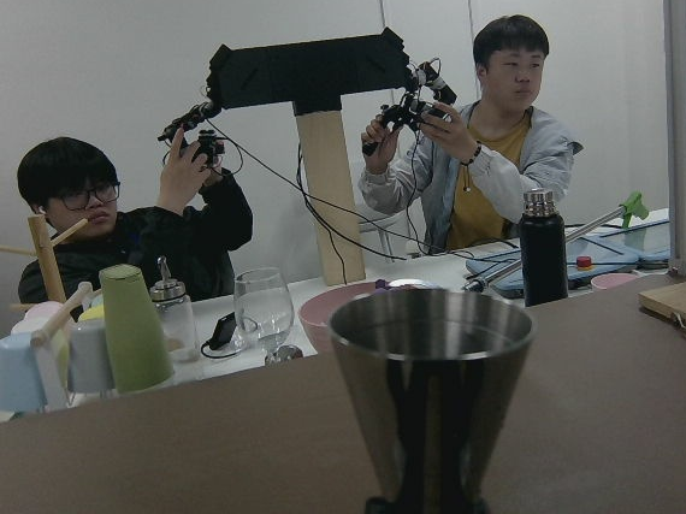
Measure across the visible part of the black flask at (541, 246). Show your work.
Physical size ≈ 6.6 cm
Opposite edges: (521, 248), (565, 244)
Size in pixels = √((565 - 521)² + (248 - 244)²) = 44 px
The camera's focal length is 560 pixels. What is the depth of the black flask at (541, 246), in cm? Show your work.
Depth = focal length · physical size / size in pixels = 560 · 6.6 / 44 = 84.0 cm
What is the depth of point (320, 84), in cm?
121.4
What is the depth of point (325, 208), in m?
1.252
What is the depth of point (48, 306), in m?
0.827
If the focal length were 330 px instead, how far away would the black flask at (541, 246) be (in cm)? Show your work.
Depth = focal length · physical size / size in pixels = 330 · 6.6 / 44 = 49.5 cm
